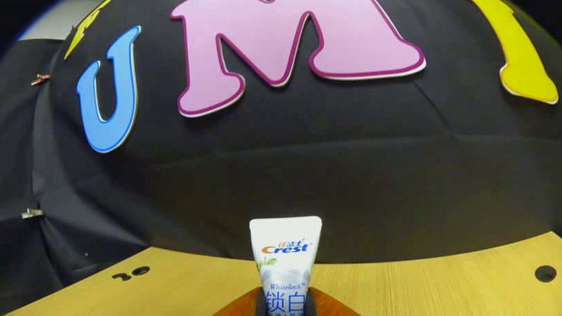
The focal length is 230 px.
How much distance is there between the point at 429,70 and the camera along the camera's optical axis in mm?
221

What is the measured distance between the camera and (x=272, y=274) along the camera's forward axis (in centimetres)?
11.8

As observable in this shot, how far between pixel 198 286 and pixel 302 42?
1.631 ft

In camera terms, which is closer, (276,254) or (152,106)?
(276,254)

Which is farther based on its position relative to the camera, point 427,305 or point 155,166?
point 155,166

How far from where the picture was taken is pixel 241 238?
40.5 cm

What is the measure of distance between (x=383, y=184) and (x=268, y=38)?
0.921 ft

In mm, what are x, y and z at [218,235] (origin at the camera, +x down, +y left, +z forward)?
(180, 132, 419)

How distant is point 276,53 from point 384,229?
1.086ft

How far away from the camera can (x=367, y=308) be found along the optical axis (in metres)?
0.207

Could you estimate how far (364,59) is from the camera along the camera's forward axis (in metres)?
0.245

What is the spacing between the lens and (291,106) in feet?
0.949

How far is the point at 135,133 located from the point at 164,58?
185mm

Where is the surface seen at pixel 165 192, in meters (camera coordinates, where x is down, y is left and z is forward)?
(0.074, 0.247, 0.416)

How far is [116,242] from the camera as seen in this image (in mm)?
557

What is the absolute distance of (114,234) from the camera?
558mm

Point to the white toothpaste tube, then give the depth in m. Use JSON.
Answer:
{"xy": [285, 260], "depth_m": 0.123}

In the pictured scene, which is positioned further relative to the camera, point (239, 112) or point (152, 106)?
point (152, 106)
